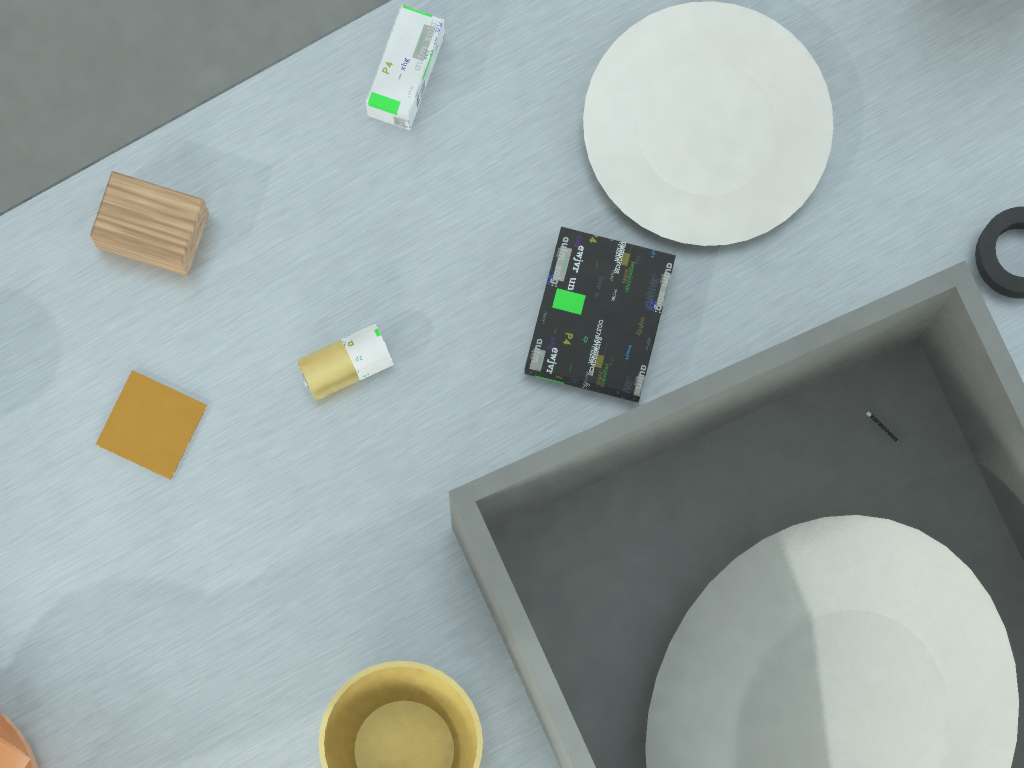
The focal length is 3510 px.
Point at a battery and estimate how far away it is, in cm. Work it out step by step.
Position in the image: (344, 362)
Edge pixels: (303, 381), (384, 343)
Size in the image = sqrt((384 - 303)**2 + (381 - 343)**2) = 89 px
Real size ~ 5.1 cm
Distance from the camera = focal length * real size / size in the image = 3510 * 5.1 / 89 = 201.1 cm
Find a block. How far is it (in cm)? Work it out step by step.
Position in the image: (149, 223)
Edge pixels: (99, 207), (199, 239)
Size in the image = sqrt((199 - 99)**2 + (239 - 207)**2) = 105 px
Real size ~ 5.9 cm
Distance from the camera = focal length * real size / size in the image = 3510 * 5.9 / 105 = 197.2 cm
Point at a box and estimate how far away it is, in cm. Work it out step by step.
Position in the image: (599, 314)
Edge pixels: (581, 387), (618, 241)
Size in the image = sqrt((618 - 581)**2 + (387 - 241)**2) = 151 px
Real size ~ 8.7 cm
Distance from the camera = focal length * real size / size in the image = 3510 * 8.7 / 151 = 202.2 cm
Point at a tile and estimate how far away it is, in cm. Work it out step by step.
Position in the image: (151, 424)
Edge pixels: (133, 462), (169, 387)
Size in the image = sqrt((169 - 133)**2 + (462 - 387)**2) = 83 px
Real size ~ 4.8 cm
Distance from the camera = focal length * real size / size in the image = 3510 * 4.8 / 83 = 203.0 cm
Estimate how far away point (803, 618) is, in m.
1.941
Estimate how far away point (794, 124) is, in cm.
203.5
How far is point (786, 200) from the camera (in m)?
2.024
